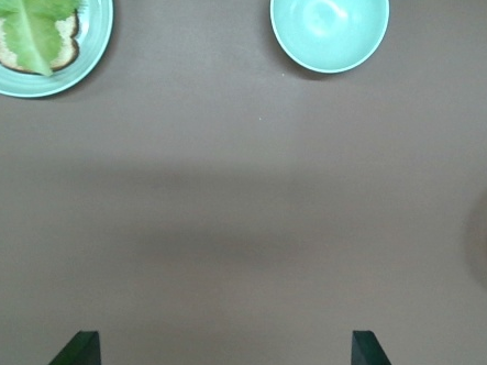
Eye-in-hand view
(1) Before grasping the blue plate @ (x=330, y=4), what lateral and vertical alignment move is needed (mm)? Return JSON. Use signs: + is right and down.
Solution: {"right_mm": 100, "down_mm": -239}
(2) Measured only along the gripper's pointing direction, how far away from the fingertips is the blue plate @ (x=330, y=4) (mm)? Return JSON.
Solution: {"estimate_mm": 363}
